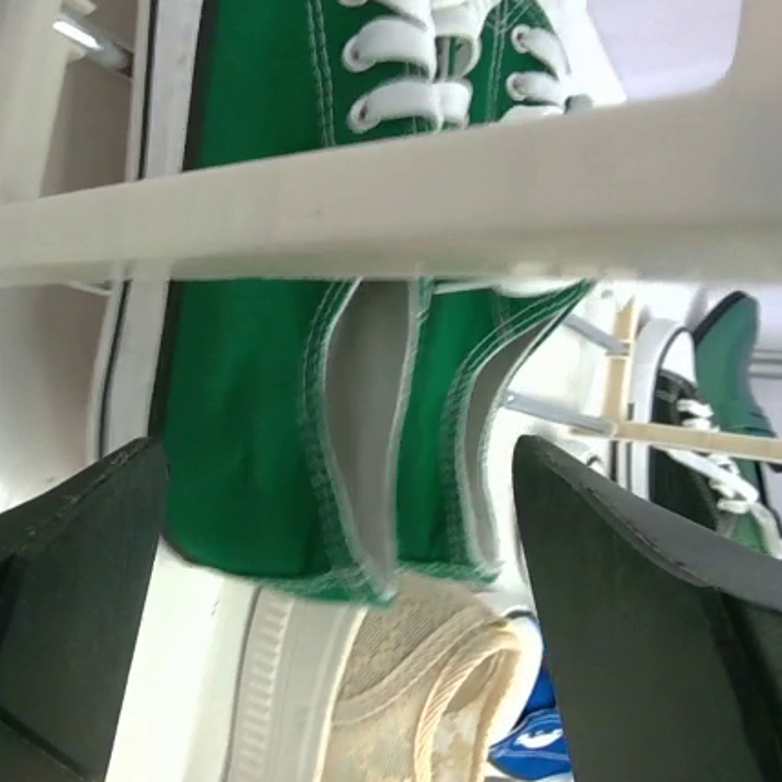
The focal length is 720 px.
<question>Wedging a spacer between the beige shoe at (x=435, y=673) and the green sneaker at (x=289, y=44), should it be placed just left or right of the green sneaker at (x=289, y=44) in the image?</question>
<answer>right</answer>
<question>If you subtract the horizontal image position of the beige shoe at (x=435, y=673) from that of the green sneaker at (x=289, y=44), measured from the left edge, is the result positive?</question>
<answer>no</answer>
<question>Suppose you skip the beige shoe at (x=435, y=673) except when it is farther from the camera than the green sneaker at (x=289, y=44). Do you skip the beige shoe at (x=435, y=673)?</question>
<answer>no</answer>
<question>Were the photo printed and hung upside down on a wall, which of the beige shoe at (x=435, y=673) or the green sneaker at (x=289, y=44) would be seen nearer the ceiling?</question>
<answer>the beige shoe</answer>
